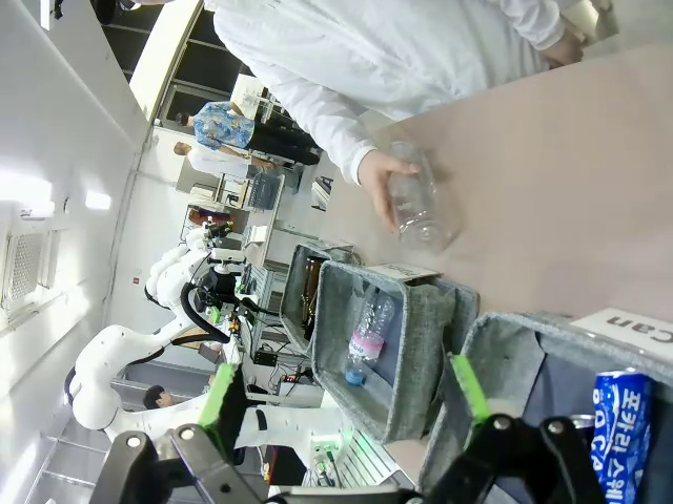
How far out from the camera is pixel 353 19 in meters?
0.52

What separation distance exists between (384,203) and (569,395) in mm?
392

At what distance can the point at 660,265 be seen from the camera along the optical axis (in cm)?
24.2

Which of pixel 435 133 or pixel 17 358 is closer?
pixel 435 133

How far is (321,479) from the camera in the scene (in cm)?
92.2

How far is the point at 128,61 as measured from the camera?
390.4 cm

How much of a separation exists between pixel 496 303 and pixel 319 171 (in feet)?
12.69

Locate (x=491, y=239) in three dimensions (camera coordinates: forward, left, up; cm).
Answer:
(46.3, -20.1, 2.7)

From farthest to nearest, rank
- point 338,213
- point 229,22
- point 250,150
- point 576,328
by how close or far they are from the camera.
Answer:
1. point 250,150
2. point 338,213
3. point 229,22
4. point 576,328

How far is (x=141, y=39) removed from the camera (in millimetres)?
3883

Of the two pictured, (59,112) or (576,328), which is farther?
(59,112)

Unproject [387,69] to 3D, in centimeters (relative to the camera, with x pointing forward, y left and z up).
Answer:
(61.3, -9.1, 34.1)

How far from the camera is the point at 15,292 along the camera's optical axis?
6.845 ft

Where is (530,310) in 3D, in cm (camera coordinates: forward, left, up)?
(38.0, -21.5, -5.5)

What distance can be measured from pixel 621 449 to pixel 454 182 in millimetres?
447

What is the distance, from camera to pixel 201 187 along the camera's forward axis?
179.90 inches

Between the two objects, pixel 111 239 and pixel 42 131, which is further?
pixel 111 239

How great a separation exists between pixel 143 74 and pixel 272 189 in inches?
136.72

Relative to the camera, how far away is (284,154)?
13.454 ft

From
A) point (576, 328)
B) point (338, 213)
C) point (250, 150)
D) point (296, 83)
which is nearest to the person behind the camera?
point (576, 328)

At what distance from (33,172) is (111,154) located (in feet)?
6.09

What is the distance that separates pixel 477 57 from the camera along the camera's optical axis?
541mm

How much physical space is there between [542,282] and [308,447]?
2.637 ft
